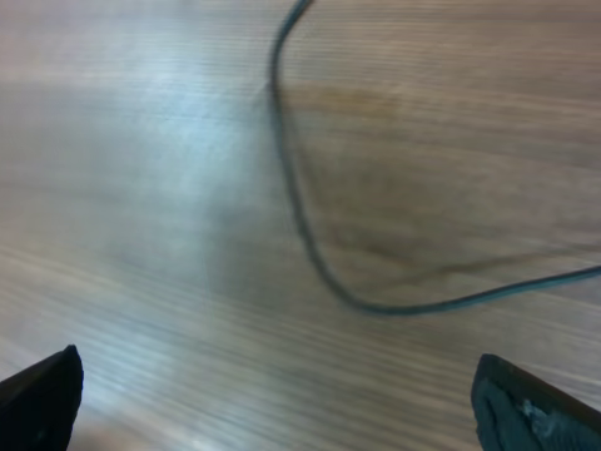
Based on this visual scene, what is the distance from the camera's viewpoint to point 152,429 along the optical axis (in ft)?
0.872

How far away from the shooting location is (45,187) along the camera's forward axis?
0.969 ft

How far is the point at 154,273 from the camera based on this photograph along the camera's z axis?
268 mm

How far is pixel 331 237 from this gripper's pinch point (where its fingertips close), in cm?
14.6

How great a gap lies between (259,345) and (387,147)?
139mm

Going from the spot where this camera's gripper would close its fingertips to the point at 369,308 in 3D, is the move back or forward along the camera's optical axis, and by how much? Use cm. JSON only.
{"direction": "forward", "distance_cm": 13.5}

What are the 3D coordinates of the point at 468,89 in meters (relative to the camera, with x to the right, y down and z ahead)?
(0.088, -0.072, 0.218)

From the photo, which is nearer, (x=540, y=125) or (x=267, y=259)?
(x=540, y=125)

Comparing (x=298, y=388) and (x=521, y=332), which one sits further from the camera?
(x=298, y=388)

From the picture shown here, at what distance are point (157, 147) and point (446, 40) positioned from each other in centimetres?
18.8

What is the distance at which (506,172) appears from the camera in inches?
8.38

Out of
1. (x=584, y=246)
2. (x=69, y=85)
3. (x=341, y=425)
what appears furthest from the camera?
(x=69, y=85)

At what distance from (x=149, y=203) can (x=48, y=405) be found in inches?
8.04

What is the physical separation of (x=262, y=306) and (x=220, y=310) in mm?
28

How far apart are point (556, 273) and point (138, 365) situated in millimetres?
255

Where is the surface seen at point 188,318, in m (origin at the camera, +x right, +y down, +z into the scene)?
(-0.073, 0.061, 0.260)

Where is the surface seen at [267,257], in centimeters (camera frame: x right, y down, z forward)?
(-2.1, 1.9, 24.7)

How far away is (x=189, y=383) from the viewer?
10.18 inches

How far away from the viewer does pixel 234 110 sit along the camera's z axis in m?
0.254

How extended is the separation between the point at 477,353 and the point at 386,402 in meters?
0.056

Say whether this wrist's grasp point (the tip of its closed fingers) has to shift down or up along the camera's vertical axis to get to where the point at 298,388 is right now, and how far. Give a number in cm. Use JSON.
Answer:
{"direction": "down", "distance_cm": 6.2}

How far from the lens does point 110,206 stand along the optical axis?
0.915 feet

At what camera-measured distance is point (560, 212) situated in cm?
20.6

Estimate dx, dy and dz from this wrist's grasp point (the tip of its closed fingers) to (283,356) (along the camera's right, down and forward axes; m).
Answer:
(-0.005, 0.044, 0.148)

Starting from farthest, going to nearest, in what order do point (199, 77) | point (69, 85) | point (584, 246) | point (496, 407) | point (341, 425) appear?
point (69, 85)
point (199, 77)
point (341, 425)
point (584, 246)
point (496, 407)

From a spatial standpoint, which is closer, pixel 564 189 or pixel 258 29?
pixel 564 189

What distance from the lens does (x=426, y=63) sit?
224 mm
